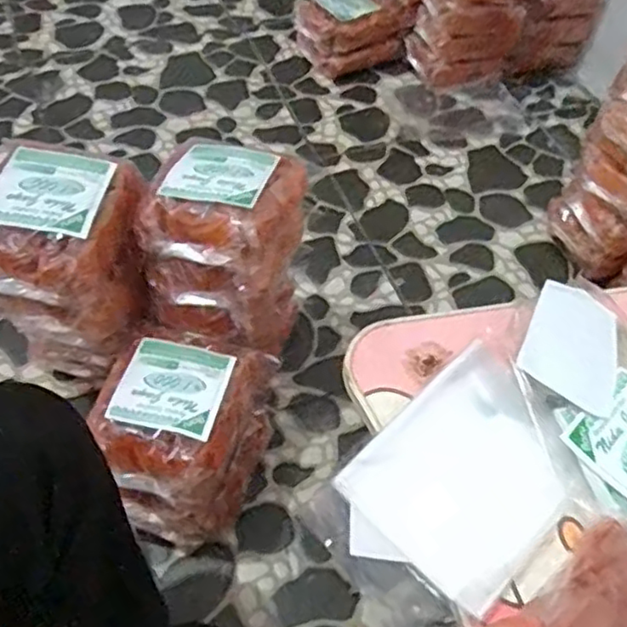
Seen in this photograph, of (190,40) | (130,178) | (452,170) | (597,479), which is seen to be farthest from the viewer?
(190,40)

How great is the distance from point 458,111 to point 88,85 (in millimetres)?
622

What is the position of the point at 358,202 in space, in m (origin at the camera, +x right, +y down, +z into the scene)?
(0.067, -0.167, 0.985)

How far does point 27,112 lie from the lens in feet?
3.363

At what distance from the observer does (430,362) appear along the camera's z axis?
0.560 m

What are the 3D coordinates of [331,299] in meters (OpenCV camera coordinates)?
(0.024, -0.020, 0.889)

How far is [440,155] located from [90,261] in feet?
2.163

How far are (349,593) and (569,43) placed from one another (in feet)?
3.178

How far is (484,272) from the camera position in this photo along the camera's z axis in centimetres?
93.2

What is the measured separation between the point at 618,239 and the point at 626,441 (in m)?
0.411

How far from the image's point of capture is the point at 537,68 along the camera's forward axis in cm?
115.8

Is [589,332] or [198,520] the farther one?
[198,520]

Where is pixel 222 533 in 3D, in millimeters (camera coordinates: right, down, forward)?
(-96, 231, 698)

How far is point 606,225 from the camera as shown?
0.851m

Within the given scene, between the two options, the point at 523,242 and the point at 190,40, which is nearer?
the point at 523,242

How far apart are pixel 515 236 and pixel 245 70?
1.800ft

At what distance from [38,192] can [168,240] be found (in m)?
0.119

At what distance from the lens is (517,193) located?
101.4 centimetres

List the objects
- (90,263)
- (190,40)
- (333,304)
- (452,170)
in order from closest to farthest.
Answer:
(90,263) < (333,304) < (452,170) < (190,40)

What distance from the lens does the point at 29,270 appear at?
561mm

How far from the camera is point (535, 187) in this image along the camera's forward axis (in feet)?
3.355

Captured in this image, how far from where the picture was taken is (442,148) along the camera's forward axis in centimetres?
105.2
